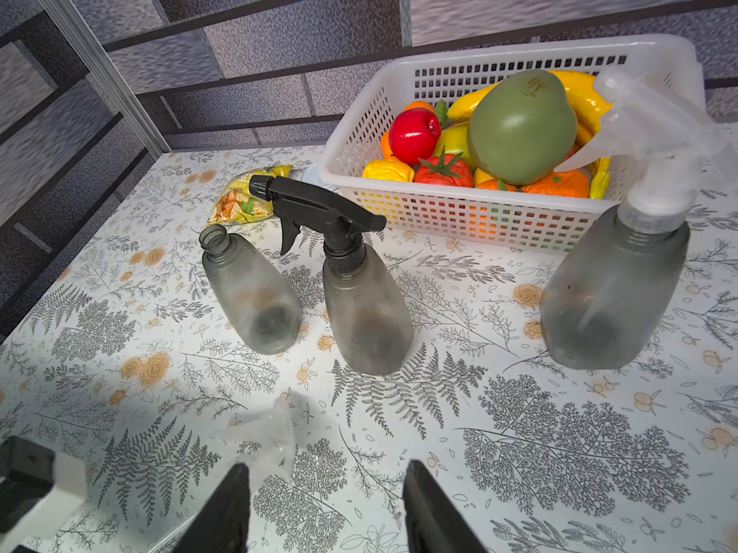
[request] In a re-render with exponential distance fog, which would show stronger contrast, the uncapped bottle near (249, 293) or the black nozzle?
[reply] the black nozzle
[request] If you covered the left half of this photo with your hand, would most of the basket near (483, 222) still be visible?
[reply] yes
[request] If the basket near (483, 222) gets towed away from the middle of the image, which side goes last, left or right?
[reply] left
